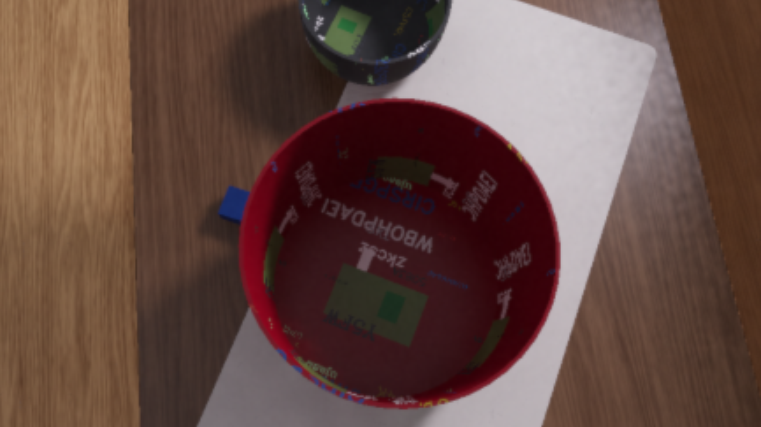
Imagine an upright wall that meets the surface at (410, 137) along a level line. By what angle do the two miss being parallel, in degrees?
2

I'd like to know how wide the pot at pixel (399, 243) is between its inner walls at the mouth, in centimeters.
21.4

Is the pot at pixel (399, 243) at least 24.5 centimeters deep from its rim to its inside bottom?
No.

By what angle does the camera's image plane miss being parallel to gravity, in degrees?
71

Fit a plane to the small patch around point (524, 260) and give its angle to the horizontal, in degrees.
87

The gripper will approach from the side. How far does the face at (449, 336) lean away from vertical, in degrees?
90

